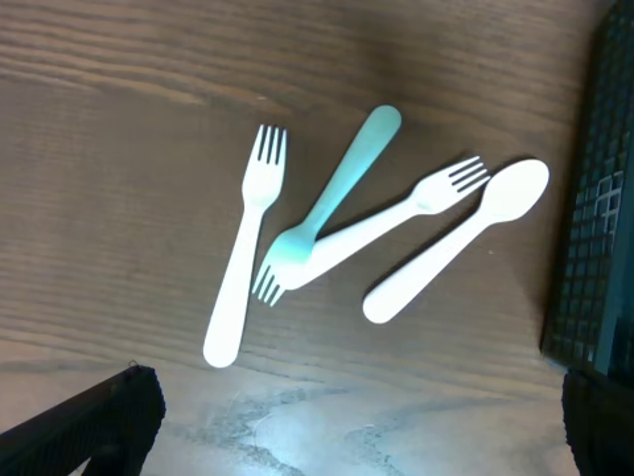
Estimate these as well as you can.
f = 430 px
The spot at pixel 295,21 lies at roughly 31.2 cm from the camera.
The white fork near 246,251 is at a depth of 29.5 cm.
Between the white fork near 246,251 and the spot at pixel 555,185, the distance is 22.4 cm.
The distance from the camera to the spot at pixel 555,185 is 29.4 cm.
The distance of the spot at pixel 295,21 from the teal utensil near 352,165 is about 11.5 cm.
